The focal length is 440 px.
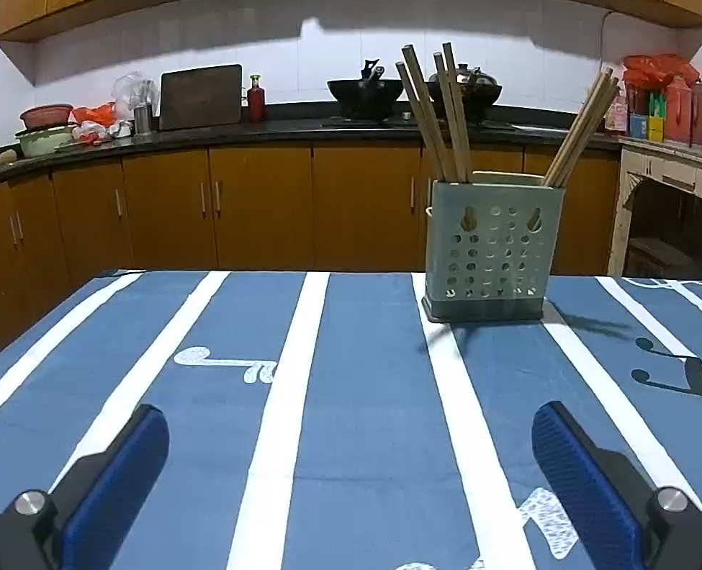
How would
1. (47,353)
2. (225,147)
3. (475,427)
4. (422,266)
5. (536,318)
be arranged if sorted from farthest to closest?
(422,266)
(225,147)
(536,318)
(47,353)
(475,427)

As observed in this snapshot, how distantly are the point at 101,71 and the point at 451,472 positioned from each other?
8.119 feet

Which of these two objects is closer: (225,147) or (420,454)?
(420,454)

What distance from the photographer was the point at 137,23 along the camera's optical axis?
1.788 metres

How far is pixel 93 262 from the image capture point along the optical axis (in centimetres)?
167.7

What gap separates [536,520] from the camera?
21.1 centimetres

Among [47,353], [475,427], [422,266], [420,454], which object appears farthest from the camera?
[422,266]

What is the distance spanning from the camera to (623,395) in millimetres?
311

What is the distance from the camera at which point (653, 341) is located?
1.274 feet

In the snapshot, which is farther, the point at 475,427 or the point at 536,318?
the point at 536,318

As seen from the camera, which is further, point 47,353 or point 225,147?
point 225,147

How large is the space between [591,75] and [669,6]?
59.5 centimetres

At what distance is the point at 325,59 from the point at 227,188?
836 millimetres

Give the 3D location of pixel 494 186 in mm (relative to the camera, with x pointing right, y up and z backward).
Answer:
(131, 91, -383)

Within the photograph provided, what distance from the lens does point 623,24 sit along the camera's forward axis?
5.519 ft

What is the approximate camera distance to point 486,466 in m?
0.256

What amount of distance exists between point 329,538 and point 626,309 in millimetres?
443

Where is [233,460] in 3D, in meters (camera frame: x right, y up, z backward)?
(-0.076, -0.113, -0.263)

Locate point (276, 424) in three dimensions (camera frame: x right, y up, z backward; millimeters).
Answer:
(-53, -99, -299)

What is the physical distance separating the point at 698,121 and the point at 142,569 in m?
2.409

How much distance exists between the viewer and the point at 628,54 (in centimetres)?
174.3

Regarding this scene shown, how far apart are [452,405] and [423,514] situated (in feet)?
0.355

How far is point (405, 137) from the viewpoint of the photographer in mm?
1455
